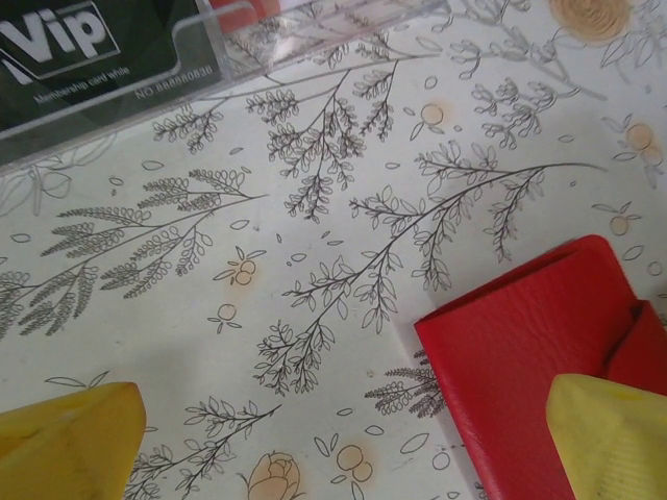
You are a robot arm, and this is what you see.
### Which one's nearer, the holder at (521,354) or the spot at (579,423)?
The spot at (579,423)

### Determine the distance from the holder at (521,354) to the spot at (640,445). Give it in inches.
2.8 inches

### Would the spot at (640,445) be farther from the viewpoint than the spot at (301,177)?
No

### What's the range from the camera to the spot at (101,245)? Give it in inches.
5.3 inches

